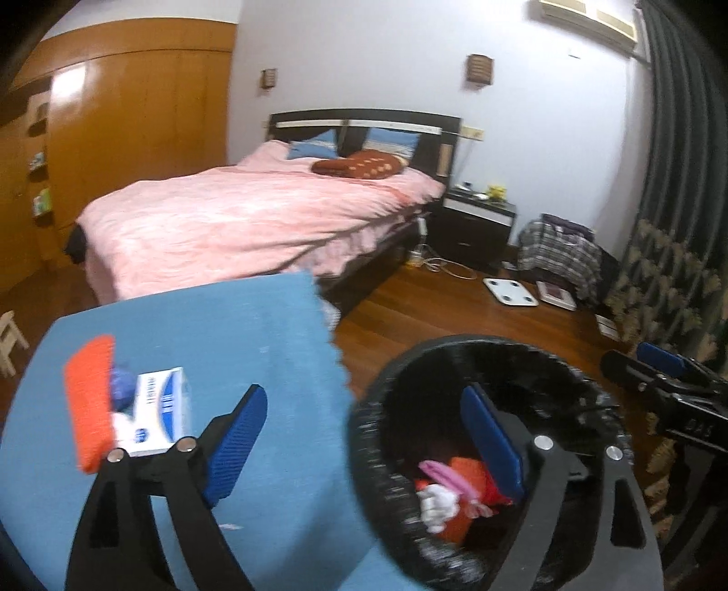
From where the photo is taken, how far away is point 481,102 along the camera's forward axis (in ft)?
4.838

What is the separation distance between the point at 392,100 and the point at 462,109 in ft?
1.857

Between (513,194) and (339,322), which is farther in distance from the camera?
(513,194)

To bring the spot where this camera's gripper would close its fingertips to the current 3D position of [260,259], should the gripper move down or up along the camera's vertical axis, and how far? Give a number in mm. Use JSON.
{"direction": "up", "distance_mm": 168}

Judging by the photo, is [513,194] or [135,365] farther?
[513,194]

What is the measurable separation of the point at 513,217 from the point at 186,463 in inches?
71.88

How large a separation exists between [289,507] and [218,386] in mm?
163

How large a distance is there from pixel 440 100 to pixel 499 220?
1.055 metres

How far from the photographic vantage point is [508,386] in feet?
1.199

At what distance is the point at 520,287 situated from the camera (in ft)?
5.299

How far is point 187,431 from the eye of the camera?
0.711 ft

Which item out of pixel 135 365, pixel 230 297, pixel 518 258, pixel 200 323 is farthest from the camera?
pixel 518 258

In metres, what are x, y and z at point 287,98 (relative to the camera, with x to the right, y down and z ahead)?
(-0.773, -2.133, 2.138)

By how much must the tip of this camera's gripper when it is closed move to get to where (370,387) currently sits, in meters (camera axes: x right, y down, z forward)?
(0.007, 0.046, 0.151)

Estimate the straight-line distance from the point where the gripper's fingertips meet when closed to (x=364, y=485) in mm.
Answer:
124

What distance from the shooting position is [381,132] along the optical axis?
1829 millimetres

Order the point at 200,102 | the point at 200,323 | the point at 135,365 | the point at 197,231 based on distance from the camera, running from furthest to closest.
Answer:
1. the point at 200,102
2. the point at 197,231
3. the point at 200,323
4. the point at 135,365

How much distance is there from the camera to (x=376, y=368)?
0.999 meters

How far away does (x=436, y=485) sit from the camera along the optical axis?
0.288 meters

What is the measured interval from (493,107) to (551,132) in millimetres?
455

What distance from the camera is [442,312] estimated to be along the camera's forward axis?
1.328 m

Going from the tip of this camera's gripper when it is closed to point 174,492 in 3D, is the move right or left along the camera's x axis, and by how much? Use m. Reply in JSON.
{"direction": "left", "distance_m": 0.051}

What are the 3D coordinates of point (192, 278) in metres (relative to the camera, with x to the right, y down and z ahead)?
(-0.387, -0.071, 0.543)

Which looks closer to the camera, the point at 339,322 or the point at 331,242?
the point at 331,242

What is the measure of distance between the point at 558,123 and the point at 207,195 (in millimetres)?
2217

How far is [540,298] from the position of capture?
151.9 centimetres

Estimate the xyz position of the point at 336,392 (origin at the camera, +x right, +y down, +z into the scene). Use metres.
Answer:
(-0.030, 0.093, 0.304)
